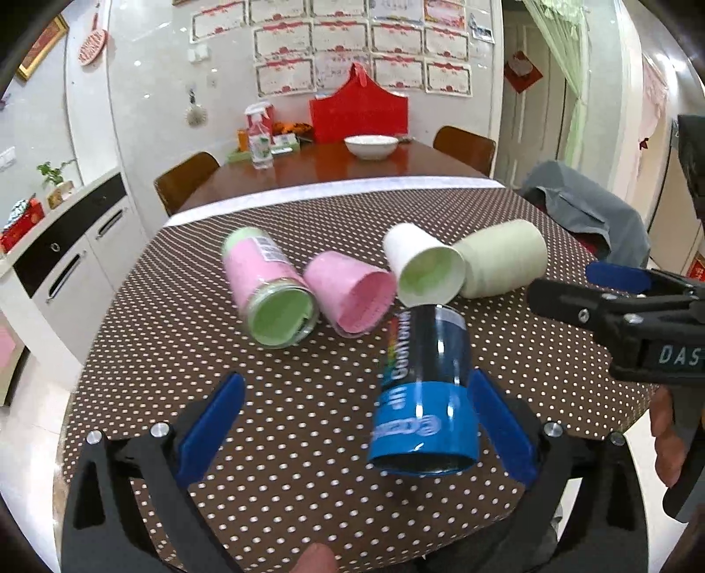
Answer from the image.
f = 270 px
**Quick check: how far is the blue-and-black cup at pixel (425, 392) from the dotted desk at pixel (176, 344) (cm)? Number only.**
25.8

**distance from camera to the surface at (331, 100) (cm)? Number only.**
90.8

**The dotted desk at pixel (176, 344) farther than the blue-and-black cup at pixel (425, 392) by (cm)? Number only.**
11.0

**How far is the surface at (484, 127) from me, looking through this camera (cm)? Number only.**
122.9

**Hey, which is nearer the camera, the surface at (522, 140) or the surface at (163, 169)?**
surface at (163, 169)

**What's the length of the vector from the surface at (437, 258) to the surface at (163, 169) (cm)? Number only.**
149.9

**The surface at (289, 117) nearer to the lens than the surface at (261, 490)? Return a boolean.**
false

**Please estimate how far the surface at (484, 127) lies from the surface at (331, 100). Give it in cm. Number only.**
92.4

